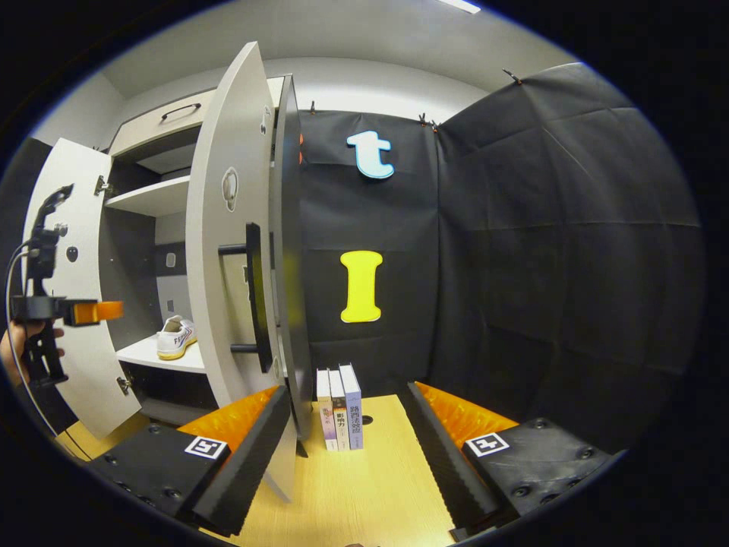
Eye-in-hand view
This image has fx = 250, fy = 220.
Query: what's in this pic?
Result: A fisheye view past two black-and-orange gripper fingers shows an open cabinet with a white shoe inside, a few upright books on a wooden surface, and black cloth with a blue-and-white t and a yellow I on it.
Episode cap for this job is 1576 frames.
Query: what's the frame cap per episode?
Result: The cap is 1576 frames per episode.
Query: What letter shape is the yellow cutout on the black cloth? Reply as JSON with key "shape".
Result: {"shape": "I"}
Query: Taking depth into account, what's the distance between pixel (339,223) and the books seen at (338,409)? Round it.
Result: Approx. 72 cm.
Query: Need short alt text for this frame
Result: Wrist-camera view of an open cabinet holding a shoe, with books standing beside it.
